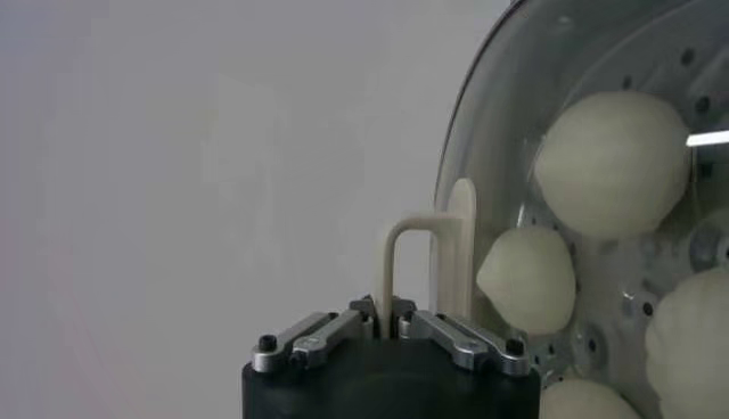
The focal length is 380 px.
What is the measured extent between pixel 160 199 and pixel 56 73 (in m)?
0.213

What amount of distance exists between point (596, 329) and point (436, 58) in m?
0.391

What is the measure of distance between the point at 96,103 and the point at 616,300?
611 millimetres

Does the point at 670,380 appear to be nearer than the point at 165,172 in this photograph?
Yes

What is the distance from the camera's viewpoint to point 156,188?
50.4 centimetres

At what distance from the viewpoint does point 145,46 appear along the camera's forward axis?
493mm

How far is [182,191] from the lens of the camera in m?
0.504

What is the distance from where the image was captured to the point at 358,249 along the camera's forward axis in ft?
1.711

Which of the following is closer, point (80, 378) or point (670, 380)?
point (670, 380)

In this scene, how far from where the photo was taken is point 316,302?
0.522 metres

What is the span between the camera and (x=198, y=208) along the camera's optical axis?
50.6 centimetres

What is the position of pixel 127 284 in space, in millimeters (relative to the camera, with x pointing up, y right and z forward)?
(-100, -327, 507)

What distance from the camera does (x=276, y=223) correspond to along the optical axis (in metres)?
0.512

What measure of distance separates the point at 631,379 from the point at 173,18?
23.81 inches

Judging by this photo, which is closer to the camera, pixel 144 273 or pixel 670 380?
pixel 670 380

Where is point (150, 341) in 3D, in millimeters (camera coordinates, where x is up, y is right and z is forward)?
(-178, -296, 511)

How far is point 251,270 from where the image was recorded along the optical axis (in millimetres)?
514

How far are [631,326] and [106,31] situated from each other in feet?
2.110

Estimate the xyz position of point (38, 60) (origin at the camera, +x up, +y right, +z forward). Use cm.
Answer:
(19.8, -43.3, 49.0)

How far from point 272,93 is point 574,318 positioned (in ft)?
1.416

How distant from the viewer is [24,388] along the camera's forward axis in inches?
20.10
